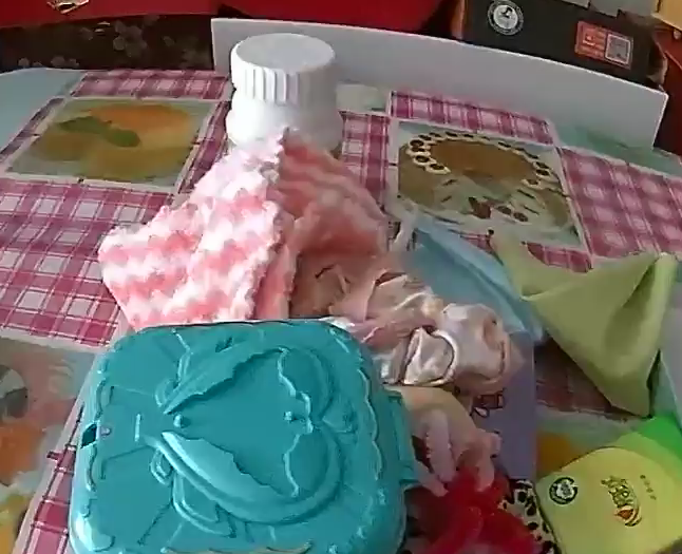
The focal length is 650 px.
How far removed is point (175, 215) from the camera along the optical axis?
10.52 inches

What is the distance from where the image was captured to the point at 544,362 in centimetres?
29.4

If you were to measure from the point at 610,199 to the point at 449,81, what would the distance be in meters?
0.182

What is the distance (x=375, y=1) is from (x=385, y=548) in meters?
0.481

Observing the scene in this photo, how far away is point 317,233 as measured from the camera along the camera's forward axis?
10.24 inches

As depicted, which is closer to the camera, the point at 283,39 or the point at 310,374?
the point at 310,374

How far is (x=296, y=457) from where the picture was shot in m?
0.143

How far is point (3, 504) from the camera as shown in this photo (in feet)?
0.685

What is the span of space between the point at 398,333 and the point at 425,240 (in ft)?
0.355

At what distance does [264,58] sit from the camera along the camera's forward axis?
292 mm

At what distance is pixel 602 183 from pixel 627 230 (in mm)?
52

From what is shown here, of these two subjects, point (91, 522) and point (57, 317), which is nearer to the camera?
point (91, 522)

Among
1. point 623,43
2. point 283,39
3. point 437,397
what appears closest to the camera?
point 437,397

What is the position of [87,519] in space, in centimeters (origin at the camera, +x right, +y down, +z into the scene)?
(-5.7, 5.4, 13.0)

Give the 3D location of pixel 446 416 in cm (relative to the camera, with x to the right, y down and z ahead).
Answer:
(3.1, 3.9, 18.3)

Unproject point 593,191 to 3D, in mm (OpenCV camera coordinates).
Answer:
(174, -65, 421)

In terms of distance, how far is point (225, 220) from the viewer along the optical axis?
243mm

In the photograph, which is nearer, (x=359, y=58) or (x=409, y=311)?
(x=409, y=311)

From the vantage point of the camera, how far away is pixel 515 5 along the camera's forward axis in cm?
50.2

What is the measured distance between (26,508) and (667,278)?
29.4 cm

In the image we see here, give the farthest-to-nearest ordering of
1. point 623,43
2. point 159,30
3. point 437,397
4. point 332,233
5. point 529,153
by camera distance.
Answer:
point 159,30
point 623,43
point 529,153
point 332,233
point 437,397

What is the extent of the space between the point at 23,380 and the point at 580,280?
0.819 feet

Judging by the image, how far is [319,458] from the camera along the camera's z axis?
14.5 cm
